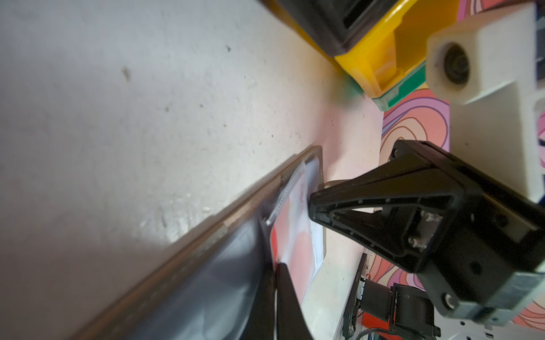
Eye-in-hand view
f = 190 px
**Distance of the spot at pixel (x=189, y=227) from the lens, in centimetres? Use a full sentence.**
The spot at pixel (x=189, y=227) sits 6.4 centimetres from the camera.

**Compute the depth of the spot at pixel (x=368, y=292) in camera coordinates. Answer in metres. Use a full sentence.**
In this image, the depth of the spot at pixel (x=368, y=292) is roughly 0.403 metres.

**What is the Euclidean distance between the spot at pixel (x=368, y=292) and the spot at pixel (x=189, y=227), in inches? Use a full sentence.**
The straight-line distance between the spot at pixel (x=368, y=292) and the spot at pixel (x=189, y=227) is 18.5 inches.

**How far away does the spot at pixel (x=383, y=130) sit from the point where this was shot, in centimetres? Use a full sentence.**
Seen from the camera, the spot at pixel (x=383, y=130) lies at a depth of 61.7 centimetres.

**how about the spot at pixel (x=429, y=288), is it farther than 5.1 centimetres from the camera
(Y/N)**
Y

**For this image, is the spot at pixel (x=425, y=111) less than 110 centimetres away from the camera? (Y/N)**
Y

